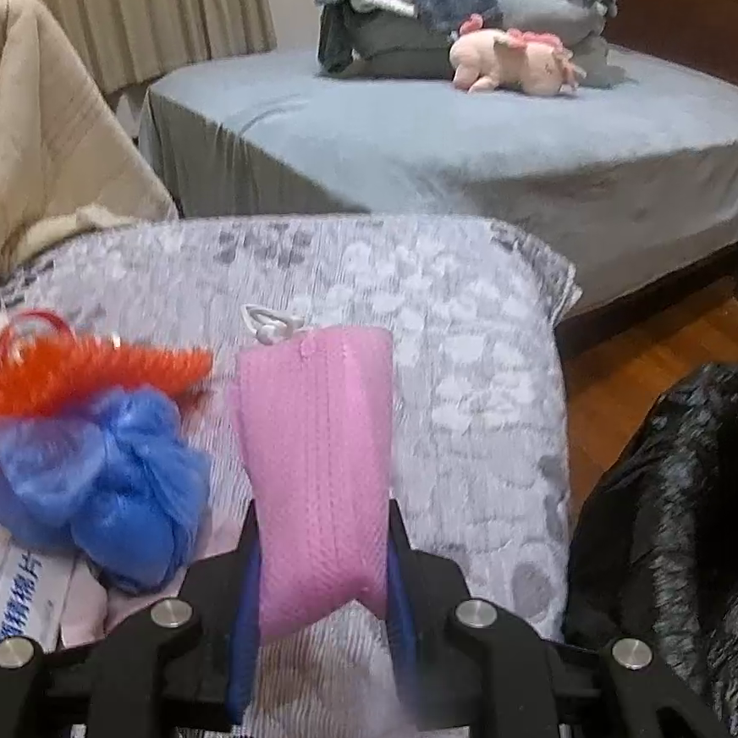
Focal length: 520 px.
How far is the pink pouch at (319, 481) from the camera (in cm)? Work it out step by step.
Physical size ≈ 3.3 cm
Opposite edges: (251, 492), (393, 471)
Apparent size = √((393 − 251)² + (492 − 471)²) = 144 px
Distance = focal length × physical size ÷ apparent size = 520 × 3.3 ÷ 144 = 11.9 cm
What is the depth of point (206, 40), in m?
2.006
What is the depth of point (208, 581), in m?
0.088
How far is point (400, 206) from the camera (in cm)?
59.6
